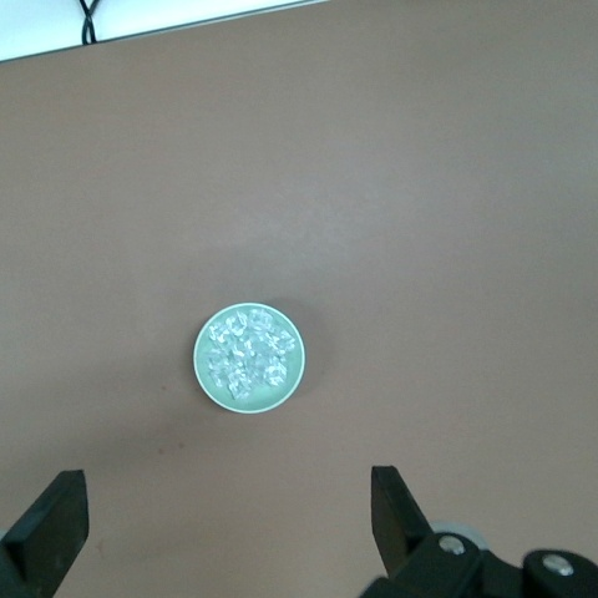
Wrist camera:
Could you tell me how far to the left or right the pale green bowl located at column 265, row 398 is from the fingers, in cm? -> 2.0 cm to the right, more or less.
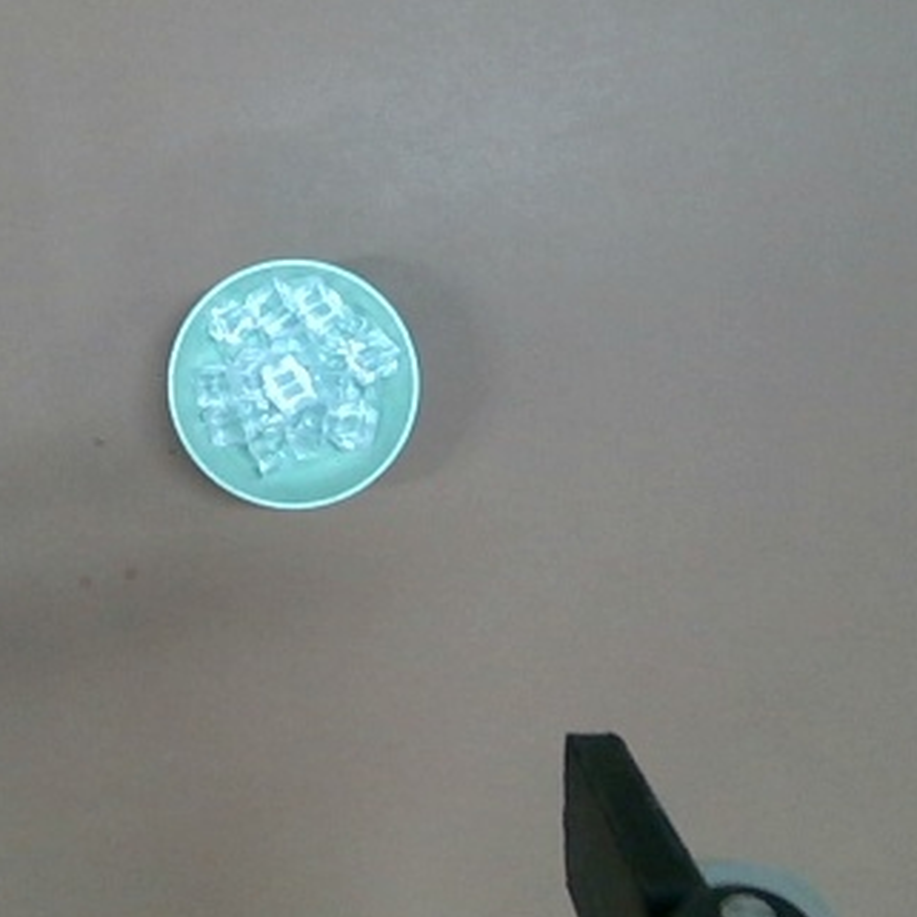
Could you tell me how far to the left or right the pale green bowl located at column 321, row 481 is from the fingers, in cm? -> 2.0 cm to the right, more or less.
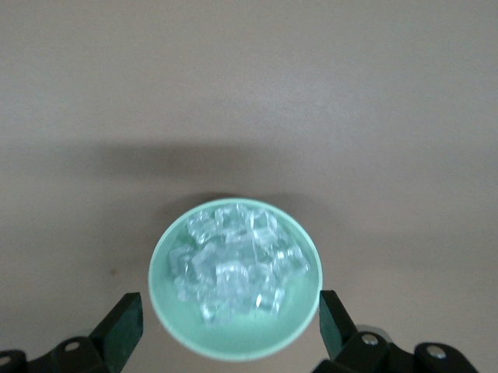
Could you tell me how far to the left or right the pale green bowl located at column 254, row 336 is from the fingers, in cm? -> 1.5 cm to the right, more or less.
